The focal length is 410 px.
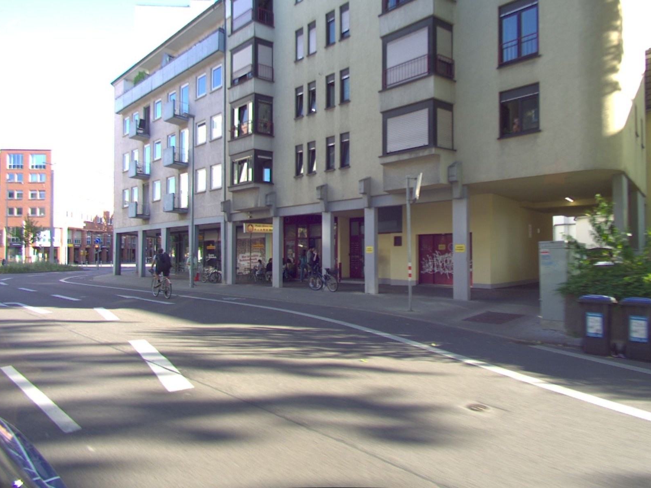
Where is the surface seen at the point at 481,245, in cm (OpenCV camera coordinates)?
(586, 6, 1508)

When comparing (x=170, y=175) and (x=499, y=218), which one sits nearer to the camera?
(x=499, y=218)

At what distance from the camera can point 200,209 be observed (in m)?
24.5

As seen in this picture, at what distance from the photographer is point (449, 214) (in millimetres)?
16003

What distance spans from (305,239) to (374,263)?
10.0 metres

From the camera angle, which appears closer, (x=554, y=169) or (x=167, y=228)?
(x=554, y=169)

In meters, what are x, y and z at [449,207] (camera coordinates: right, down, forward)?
(4.96, -1.41, 16.02)

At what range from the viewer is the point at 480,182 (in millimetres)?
12667

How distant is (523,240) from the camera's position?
17237mm

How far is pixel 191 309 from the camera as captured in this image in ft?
41.1

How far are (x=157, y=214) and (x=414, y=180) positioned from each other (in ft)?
68.9

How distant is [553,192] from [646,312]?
956cm

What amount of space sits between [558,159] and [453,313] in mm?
5142

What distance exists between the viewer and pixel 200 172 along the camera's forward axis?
81.5ft

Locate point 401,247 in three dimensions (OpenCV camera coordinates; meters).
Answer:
(3.31, 0.15, 17.48)

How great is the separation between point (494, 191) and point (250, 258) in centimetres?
1619

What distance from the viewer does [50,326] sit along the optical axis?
8.81 metres

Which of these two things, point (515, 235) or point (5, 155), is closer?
point (515, 235)

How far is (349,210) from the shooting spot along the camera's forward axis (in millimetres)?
16440

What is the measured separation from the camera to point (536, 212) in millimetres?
18576

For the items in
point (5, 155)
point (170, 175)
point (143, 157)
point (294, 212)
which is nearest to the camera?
point (294, 212)

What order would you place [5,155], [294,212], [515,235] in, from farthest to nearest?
[5,155]
[294,212]
[515,235]

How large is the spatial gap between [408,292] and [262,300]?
18.8 ft
